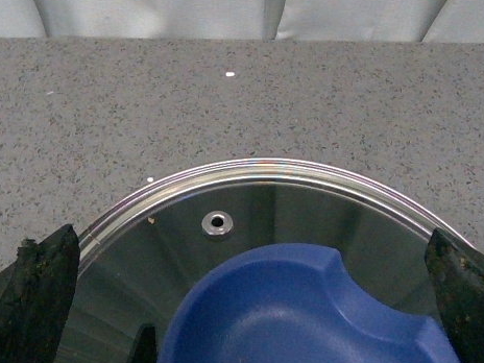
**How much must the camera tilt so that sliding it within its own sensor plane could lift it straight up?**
56 deg

